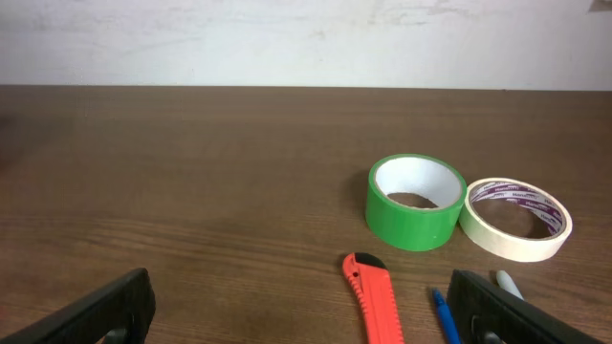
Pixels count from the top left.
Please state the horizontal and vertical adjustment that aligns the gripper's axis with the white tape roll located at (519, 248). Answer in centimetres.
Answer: 18.8 cm to the right, then 10.2 cm down.
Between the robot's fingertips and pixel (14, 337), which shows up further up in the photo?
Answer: The robot's fingertips.
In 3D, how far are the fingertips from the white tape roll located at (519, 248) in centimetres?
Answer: ~25.9 cm.
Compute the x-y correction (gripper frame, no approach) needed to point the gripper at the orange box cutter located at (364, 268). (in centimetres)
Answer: 5.1 cm to the right, then 11.2 cm down.
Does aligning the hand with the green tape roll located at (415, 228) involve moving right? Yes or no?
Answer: Yes.
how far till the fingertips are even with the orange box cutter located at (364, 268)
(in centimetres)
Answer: ~13.2 cm.
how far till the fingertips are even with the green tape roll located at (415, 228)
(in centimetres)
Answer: ~15.7 cm.
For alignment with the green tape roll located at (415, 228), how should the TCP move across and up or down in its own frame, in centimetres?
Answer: 9.8 cm to the right, then 8.8 cm down.
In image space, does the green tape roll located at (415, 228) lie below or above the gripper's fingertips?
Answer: Above.
